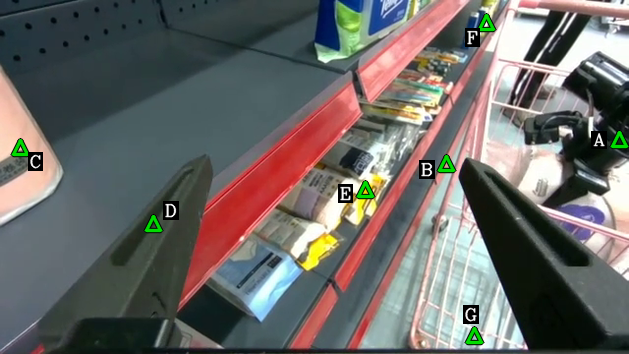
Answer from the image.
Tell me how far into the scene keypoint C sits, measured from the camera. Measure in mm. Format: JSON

{"value_mm": 200}

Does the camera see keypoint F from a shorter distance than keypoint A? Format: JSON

{"value": false}

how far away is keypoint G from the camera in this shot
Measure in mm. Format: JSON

{"value_mm": 1025}

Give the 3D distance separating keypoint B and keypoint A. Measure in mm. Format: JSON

{"value_mm": 1099}

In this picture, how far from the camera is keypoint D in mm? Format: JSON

{"value_mm": 99}

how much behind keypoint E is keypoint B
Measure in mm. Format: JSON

{"value_mm": 744}

